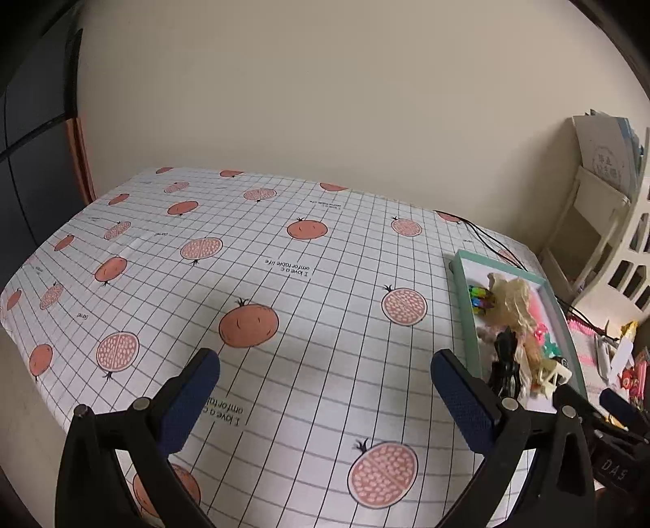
How far away from the viewer does the spot at (374, 301) sit in inches?
About 12.8in
In this picture, how far from the camera is the spot at (347, 83) in inches?
About 17.9in
What's the range from the camera to the spot at (297, 100) in inches?
About 20.0in
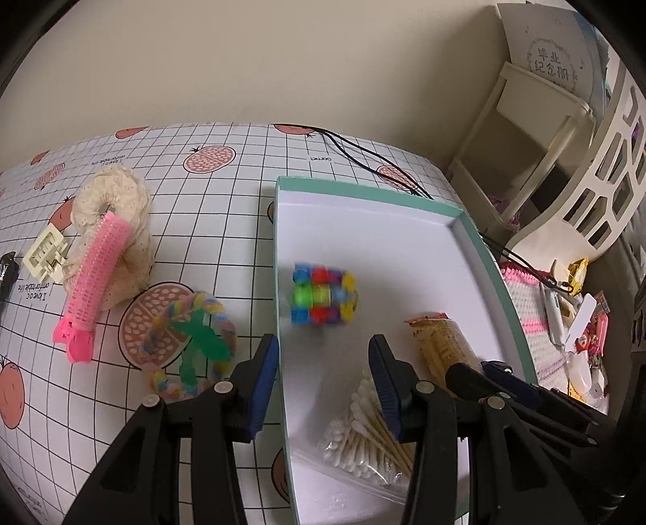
How far away from the viewer does the spot at (297, 203) sit in inches?
About 9.3in
In this picture, how far from the camera is the spot at (332, 181) in inches?
About 9.0in
What's the range from the camera to the spot at (303, 338) in inches?
About 6.6in
